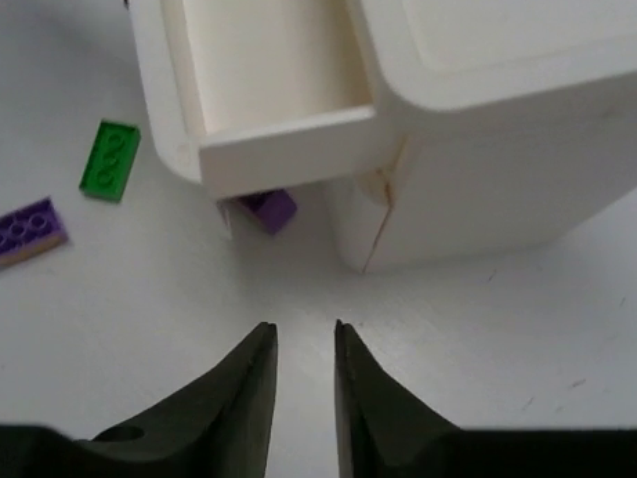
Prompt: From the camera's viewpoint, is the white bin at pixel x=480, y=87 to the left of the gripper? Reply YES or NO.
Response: NO

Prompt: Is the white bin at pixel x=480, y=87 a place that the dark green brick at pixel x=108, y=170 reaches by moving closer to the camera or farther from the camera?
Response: closer

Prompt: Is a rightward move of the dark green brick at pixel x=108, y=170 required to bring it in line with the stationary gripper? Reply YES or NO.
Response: YES

